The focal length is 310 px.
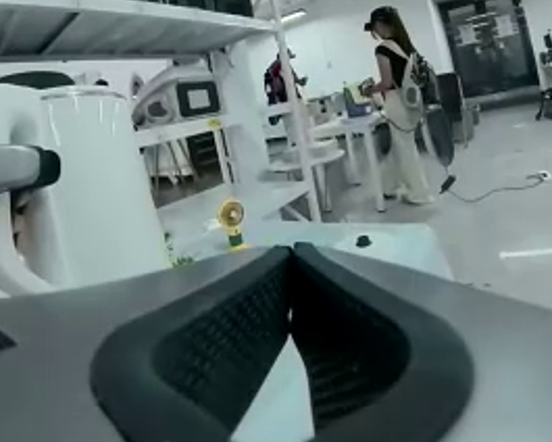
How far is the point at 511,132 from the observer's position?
3.56m

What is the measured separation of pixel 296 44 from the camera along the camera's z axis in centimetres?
468.4

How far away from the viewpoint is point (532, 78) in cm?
395.3

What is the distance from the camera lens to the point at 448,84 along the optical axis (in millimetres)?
3546

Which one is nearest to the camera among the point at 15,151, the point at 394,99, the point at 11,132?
the point at 15,151

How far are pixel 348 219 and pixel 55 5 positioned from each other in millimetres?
2403

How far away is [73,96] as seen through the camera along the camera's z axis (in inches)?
9.03

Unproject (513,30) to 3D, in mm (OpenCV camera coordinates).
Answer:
(4004, -2805, 3714)

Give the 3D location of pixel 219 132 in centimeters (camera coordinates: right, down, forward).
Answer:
(-36.4, -54.2, 195.1)

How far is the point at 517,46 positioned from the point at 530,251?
454.3cm

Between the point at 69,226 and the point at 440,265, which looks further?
the point at 440,265

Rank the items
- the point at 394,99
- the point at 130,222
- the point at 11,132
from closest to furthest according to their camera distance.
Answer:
the point at 11,132 < the point at 130,222 < the point at 394,99

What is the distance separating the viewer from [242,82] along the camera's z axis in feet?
5.98

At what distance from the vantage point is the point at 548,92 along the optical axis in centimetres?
348.8

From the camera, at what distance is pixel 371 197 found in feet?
9.69

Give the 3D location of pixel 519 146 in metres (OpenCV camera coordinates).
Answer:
(2.750, -0.622, 2.970)

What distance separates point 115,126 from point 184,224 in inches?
44.73

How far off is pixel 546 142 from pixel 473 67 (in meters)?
2.29

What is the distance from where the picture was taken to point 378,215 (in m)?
2.54

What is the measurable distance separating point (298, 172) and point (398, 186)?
1324mm

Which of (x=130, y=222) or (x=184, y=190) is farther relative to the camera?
(x=184, y=190)

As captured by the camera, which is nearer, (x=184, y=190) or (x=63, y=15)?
(x=63, y=15)

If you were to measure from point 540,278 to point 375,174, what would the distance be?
1430mm
